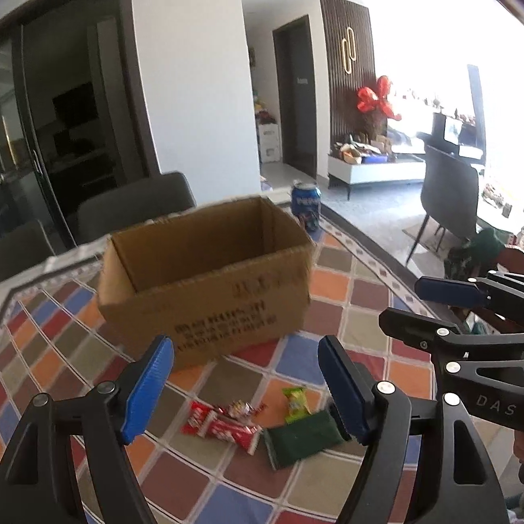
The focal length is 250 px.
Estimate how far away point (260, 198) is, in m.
0.346
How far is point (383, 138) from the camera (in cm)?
206.6
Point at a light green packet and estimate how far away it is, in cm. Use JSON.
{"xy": [297, 403], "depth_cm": 24.7}
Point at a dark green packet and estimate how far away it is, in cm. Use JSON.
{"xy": [303, 437], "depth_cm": 21.9}
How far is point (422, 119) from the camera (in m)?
2.132
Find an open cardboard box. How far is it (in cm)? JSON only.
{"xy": [208, 278], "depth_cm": 22.3}
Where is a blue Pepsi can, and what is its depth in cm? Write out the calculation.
Location: (306, 204)
Edges: (290, 206), (320, 207)
Apparent span = sqrt((320 - 290)**2 + (207 - 206)**2) = 30 px
True span ~ 6.2 cm
Distance = focal length * true span / apparent span = 250 * 6.2 / 30 = 51.7 cm
